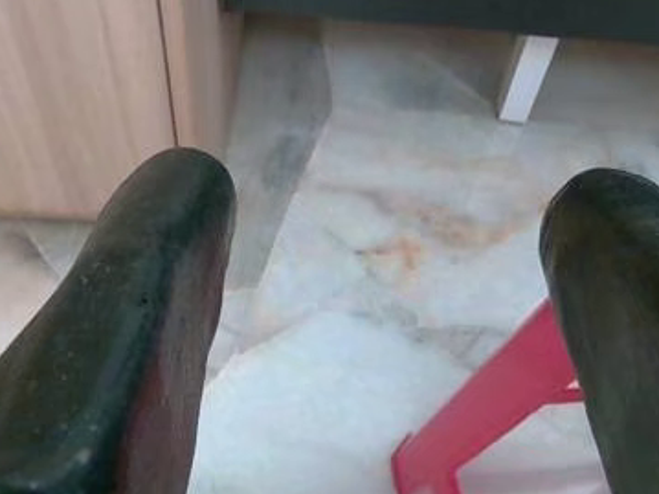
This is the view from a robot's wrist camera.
Prompt: How much distance separates the camera from point column 224, row 250 (metres)? Digits only.
Response: 0.104

Prompt: Give me the direct distance from point column 311, row 197 to point column 393, row 426. Use metres. Digits only.
Response: 0.285

Prompt: Is point column 393, row 426 further away from the camera than point column 311, row 197? True or false?
Response: false

